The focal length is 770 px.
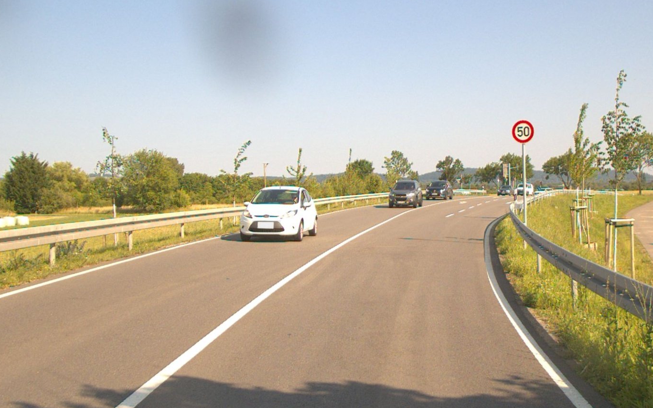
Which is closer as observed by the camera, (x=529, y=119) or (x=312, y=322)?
(x=312, y=322)

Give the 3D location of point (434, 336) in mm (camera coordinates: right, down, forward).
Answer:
(1110, 1294, 7883)

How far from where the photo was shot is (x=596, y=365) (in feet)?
21.3

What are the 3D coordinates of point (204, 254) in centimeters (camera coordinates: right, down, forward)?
(-262, 105, 1691)

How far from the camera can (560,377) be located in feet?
20.6

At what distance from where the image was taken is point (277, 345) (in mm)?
7486

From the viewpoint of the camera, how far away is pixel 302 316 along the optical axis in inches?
358

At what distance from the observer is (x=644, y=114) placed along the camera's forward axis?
62.0 feet

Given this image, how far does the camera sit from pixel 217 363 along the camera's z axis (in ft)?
22.1

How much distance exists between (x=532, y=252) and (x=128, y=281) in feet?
26.1

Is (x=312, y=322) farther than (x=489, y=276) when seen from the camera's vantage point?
No

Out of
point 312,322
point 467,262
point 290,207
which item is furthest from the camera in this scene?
point 290,207

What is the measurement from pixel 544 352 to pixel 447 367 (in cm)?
123

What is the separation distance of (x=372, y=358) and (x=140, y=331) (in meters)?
2.68

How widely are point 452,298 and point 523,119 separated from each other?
10542 millimetres

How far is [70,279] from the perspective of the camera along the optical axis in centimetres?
1254

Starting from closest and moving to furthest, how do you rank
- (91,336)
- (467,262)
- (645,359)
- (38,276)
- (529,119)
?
(645,359)
(91,336)
(38,276)
(467,262)
(529,119)

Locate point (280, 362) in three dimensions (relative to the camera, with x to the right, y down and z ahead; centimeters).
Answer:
(-40, 131, 676)

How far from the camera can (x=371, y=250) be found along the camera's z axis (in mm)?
18156

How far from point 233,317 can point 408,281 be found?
13.7 feet

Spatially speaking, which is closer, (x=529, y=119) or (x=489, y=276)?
(x=489, y=276)

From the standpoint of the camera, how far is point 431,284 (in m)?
12.1

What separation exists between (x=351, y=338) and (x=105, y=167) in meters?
18.6
